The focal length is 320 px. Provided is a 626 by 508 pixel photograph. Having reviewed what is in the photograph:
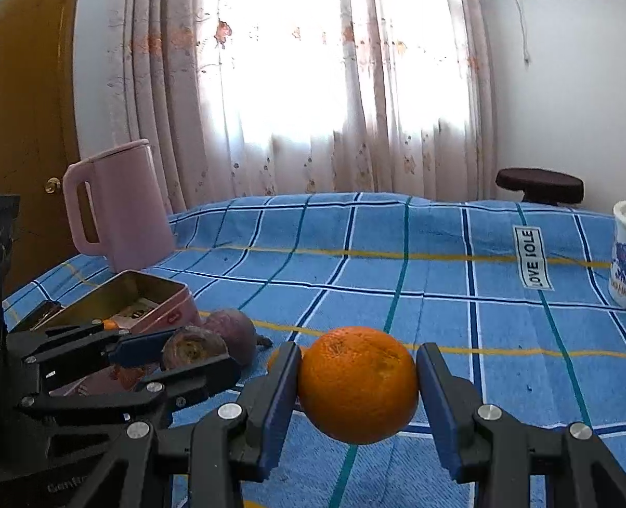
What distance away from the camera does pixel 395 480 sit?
0.136 m

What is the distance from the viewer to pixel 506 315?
24.7cm

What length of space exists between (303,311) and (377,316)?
73 mm

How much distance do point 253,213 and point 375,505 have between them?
17.87 inches

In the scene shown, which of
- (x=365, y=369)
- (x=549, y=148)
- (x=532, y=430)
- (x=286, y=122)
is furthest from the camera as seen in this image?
(x=549, y=148)

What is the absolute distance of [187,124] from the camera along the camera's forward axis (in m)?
1.035

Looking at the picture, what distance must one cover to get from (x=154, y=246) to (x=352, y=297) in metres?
0.381

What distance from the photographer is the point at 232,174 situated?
3.862 ft

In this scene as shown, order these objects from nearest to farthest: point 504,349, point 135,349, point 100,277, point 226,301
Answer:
point 135,349 → point 504,349 → point 226,301 → point 100,277

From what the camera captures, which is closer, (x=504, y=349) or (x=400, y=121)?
(x=504, y=349)

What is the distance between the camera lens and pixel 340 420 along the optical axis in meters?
0.097

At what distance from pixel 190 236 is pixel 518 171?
204.4 cm

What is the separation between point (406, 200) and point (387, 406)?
1.182 feet

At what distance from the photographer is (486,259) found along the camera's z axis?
1.086 feet

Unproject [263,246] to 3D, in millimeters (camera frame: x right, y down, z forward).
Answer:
(-74, -11, 469)

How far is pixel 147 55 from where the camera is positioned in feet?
2.776

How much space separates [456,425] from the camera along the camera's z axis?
6.5cm

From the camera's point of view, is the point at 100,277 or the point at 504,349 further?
the point at 100,277

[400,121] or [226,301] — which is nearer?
[226,301]

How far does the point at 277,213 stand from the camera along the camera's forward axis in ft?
1.617

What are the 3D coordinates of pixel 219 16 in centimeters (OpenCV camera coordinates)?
(-39.7, -91.1, 94.1)

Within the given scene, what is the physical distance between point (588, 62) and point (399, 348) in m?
2.555

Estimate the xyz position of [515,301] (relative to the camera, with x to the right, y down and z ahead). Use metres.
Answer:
(0.196, 0.045, 0.263)
